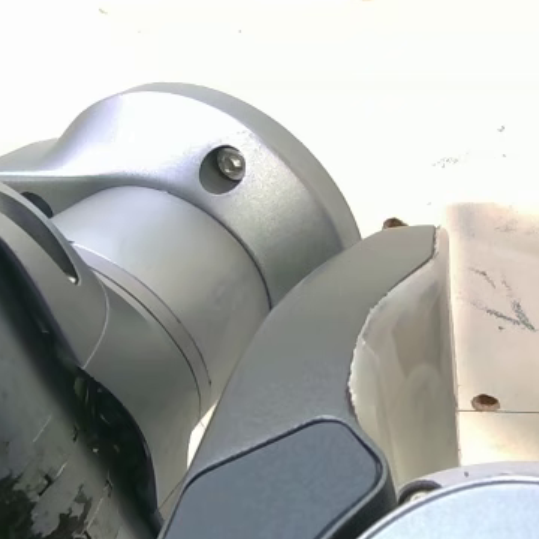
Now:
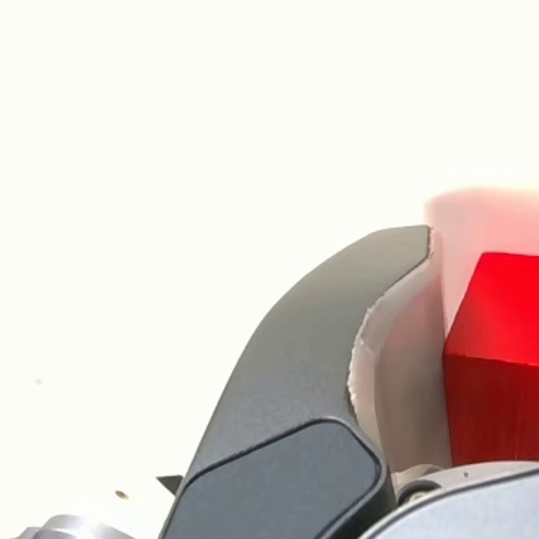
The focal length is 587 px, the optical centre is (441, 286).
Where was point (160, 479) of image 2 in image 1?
out of view
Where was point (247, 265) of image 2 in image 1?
out of view
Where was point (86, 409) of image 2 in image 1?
out of view
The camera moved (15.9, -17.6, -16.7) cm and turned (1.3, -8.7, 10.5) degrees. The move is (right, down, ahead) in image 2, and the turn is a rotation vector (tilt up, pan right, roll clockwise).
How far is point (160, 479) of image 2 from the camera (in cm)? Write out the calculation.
Same point in image 1: out of view, so can't triangulate
Estimated depth: about 28.1 cm
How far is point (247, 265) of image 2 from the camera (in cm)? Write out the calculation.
Same point in image 1: out of view, so can't triangulate
Estimated depth: about 17.9 cm
